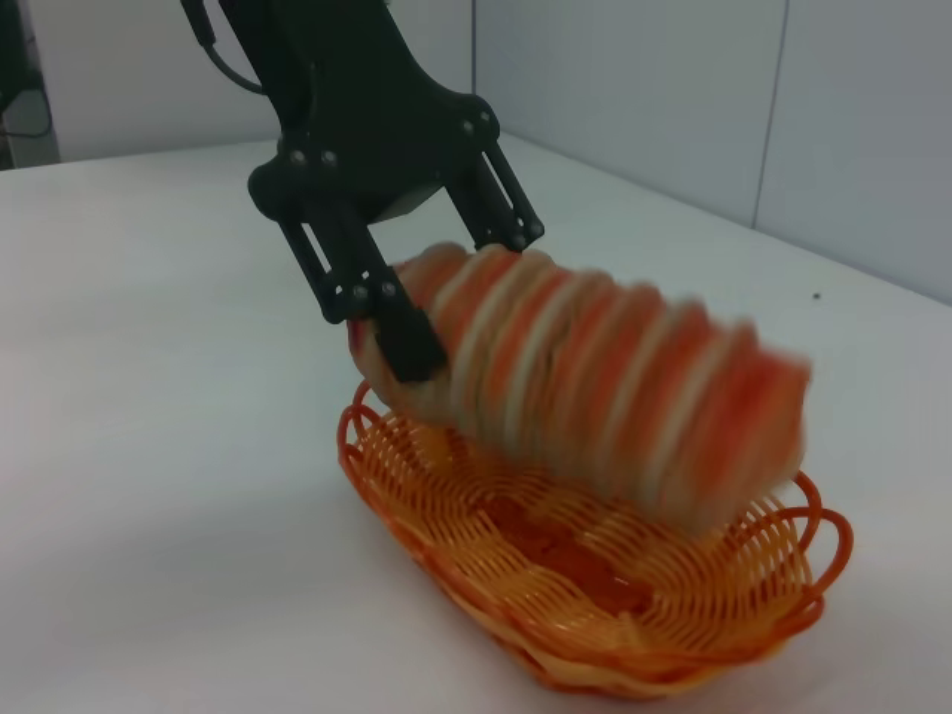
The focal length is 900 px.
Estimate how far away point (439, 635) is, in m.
0.289
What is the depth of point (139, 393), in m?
0.433
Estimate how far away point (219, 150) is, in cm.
87.3
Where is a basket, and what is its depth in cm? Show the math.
Location: (610, 603)
Edges: (384, 521), (821, 612)
Span in the image = sqrt((821 - 384)^2 + (612 - 521)^2) = 446 px
Physical span ≈ 13.6 cm
Depth = focal length * physical span / span in the image = 900 * 13.6 / 446 = 27.4 cm
